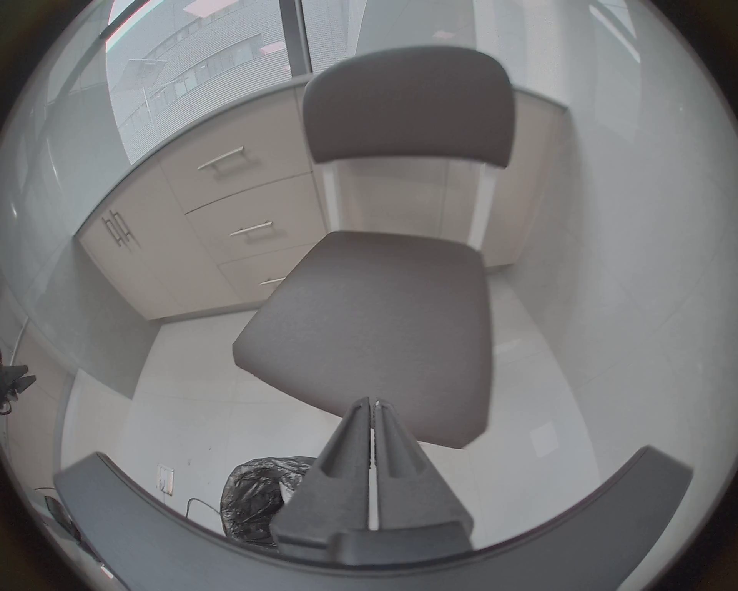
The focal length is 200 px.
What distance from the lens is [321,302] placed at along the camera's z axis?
30.6cm

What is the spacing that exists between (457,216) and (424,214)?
122 millimetres

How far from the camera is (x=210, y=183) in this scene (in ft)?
1.390

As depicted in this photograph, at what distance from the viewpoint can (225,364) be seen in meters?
0.720

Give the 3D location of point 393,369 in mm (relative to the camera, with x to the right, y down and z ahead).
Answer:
(28, 83, 218)

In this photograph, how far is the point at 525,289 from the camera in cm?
75.1

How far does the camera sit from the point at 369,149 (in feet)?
1.064

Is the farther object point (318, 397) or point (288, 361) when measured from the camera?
point (288, 361)

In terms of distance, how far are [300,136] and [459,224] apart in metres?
0.563

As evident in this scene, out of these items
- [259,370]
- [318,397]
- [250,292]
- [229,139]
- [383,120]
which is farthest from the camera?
[250,292]

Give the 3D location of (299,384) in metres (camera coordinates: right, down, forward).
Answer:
(-0.082, 0.103, 0.215)

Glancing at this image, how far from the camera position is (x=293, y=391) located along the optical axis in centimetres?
21.5

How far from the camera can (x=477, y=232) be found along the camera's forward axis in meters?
0.381

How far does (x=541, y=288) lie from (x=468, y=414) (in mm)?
781

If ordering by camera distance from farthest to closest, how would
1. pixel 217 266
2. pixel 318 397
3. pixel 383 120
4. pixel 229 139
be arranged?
pixel 217 266, pixel 229 139, pixel 383 120, pixel 318 397

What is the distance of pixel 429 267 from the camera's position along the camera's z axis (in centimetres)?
34.3

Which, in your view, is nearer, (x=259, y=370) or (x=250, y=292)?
(x=259, y=370)

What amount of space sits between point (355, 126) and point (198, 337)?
1138mm

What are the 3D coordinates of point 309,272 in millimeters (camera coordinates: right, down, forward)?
(-113, -46, 366)

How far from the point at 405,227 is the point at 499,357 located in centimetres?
58.6

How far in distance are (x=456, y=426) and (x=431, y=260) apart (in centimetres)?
27.2

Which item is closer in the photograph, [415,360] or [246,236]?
[415,360]

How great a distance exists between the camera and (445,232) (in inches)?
25.96
